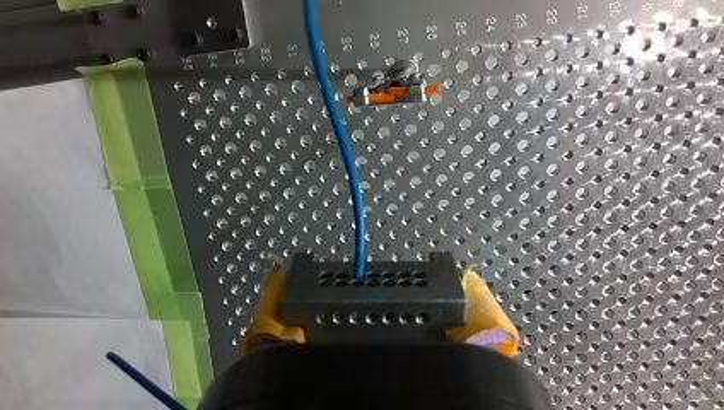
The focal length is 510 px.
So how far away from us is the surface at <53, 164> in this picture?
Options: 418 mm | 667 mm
418 mm
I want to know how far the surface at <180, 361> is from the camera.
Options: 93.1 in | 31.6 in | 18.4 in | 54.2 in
18.4 in
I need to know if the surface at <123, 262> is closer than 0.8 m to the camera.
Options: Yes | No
Yes
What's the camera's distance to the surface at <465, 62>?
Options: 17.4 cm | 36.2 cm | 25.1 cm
36.2 cm
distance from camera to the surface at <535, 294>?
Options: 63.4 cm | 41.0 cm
41.0 cm
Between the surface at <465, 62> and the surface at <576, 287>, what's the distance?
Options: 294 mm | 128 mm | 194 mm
194 mm
